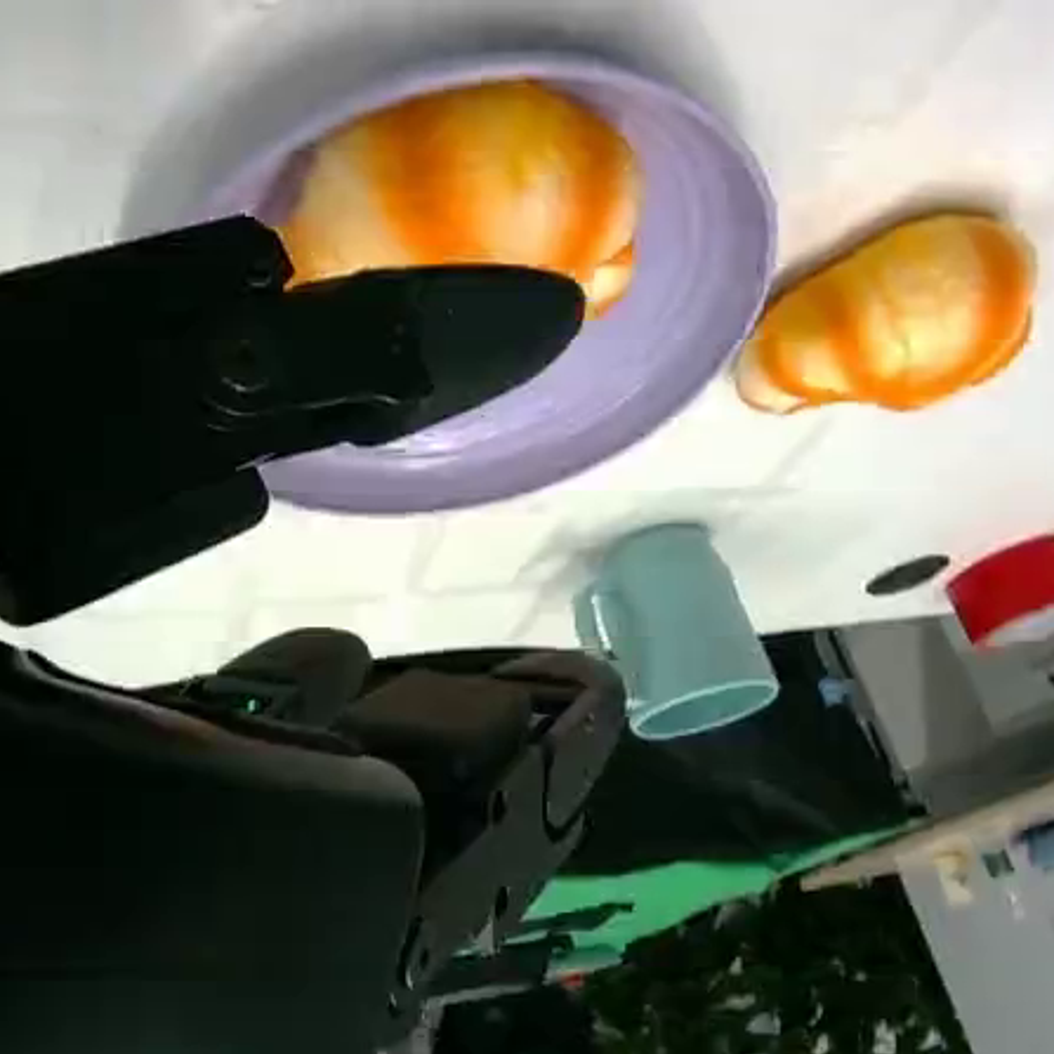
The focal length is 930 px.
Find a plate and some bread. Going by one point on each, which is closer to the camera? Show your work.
Plate: at (680, 310), depth: about 31.5 cm
Bread: at (468, 178), depth: about 21.3 cm
Comparison: 21.3 < 31.5
Answer: bread
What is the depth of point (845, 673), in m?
1.152
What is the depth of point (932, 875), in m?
2.333
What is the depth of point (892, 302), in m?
0.305
